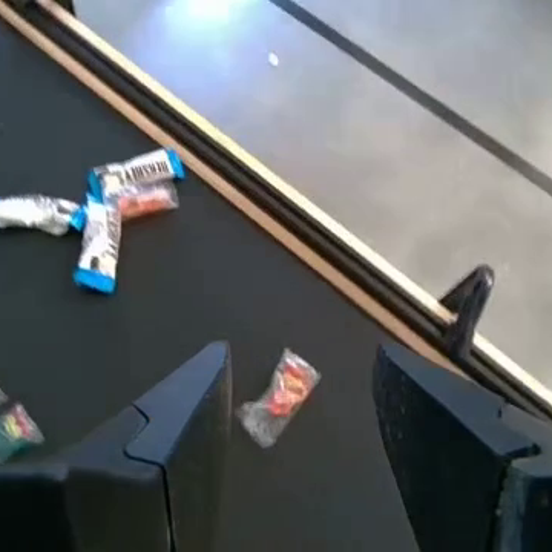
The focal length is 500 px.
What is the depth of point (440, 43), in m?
2.044
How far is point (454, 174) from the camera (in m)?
1.739
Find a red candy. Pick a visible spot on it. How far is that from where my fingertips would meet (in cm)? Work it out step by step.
Where the fingertips would meet: at (310, 361), depth ≈ 10.9 cm
Red candy: at (282, 397), depth ≈ 41.4 cm
Forward = object depth - fingertip depth = 41.4 - 10.9 = 30.5 cm
Right of the fingertips ≈ 0.6 cm
Down from the fingertips ≈ 8.3 cm
Total distance = √(forward² + right² + down²) = √(30.5² + 0.6² + 8.3²) = 31.6 cm
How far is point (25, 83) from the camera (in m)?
0.531
